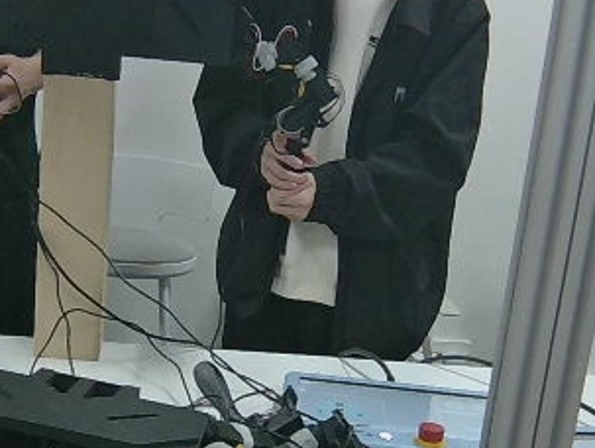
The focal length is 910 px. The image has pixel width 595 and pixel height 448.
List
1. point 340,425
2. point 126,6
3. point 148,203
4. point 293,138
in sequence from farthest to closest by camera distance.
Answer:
point 148,203 → point 293,138 → point 126,6 → point 340,425

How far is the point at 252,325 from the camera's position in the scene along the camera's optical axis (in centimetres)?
163.1

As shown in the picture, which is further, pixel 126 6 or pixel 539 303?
pixel 126 6

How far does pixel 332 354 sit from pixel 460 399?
435mm

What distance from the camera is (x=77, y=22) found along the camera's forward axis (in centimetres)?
119.6

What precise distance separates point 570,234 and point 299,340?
998 millimetres

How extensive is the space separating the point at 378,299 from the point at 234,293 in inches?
9.94

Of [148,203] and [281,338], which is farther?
[148,203]

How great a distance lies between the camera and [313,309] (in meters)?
1.621

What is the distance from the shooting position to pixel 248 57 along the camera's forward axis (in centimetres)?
126.4

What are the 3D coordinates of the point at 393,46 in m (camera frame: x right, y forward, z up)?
(0.160, 1.588, 0.298)

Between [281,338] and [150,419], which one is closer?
[150,419]

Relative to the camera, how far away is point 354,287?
62.76 inches

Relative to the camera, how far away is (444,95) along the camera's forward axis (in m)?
1.569

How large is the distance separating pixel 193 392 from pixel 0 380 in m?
0.424

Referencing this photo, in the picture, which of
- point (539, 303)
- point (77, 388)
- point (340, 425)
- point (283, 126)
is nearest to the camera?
point (539, 303)

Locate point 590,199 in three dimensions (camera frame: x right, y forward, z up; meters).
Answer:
(0.205, 0.669, 0.016)

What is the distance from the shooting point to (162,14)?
1208mm

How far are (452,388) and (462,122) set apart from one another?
1.633 feet

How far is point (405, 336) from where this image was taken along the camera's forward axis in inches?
64.25

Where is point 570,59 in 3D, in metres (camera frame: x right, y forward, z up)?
(0.185, 0.655, 0.111)

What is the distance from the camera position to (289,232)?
1.597 meters

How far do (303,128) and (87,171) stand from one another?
31.5cm
